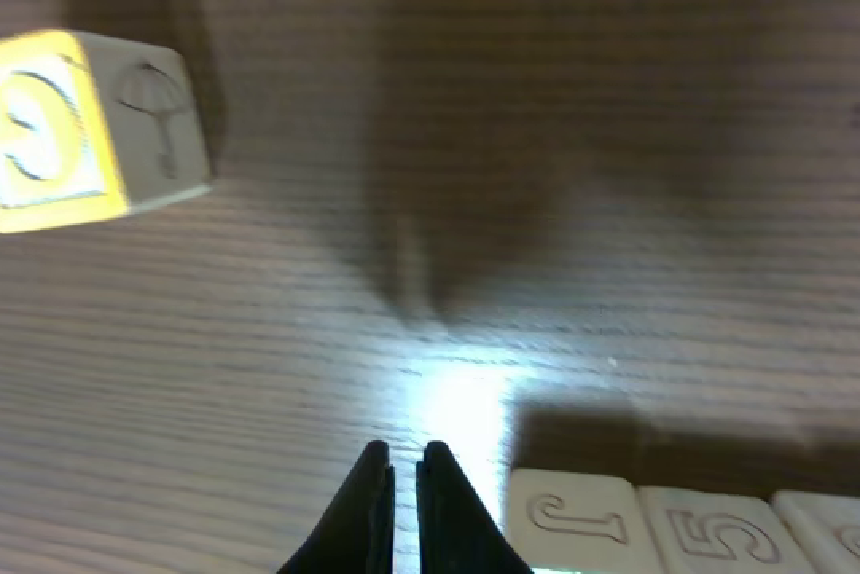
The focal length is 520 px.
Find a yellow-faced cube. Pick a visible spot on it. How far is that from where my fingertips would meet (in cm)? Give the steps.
Where the fingertips would meet: at (395, 470), depth ≈ 9.5 cm
Yellow-faced cube: at (66, 104), depth ≈ 8.4 cm
Forward = object depth − fingertip depth = 8.4 − 9.5 = -1.1 cm
Right of the fingertips ≈ -5.4 cm
Down from the fingertips ≈ -6.4 cm
Total distance = √(forward² + right² + down²) = √((-1.1)² + (-5.4)² + (-6.4)²) = 8.4 cm
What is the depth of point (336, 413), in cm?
13.1
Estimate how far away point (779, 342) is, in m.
0.108
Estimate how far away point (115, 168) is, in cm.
8.7
